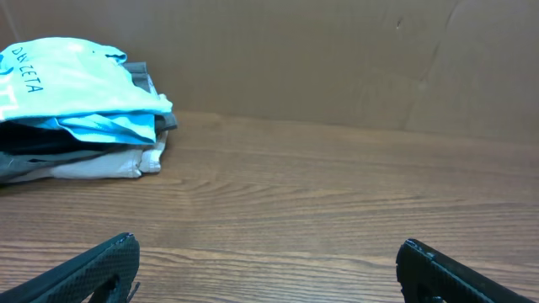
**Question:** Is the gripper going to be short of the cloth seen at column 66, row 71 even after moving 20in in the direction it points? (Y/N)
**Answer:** N

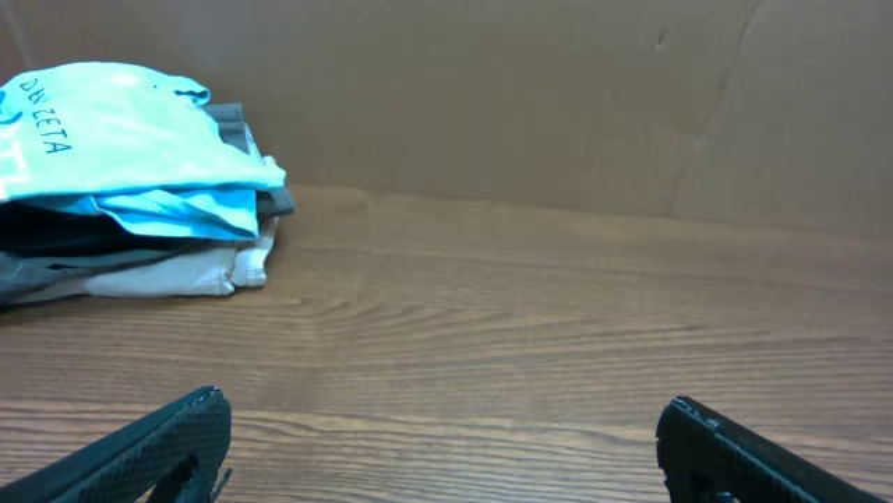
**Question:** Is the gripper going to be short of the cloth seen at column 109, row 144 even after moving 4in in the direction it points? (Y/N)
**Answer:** Y

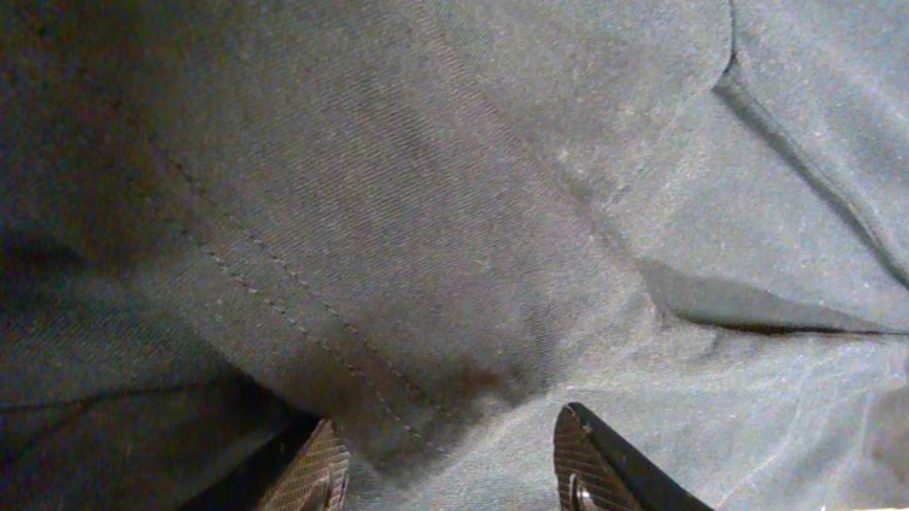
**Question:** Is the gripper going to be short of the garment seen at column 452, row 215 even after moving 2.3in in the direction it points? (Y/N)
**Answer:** N

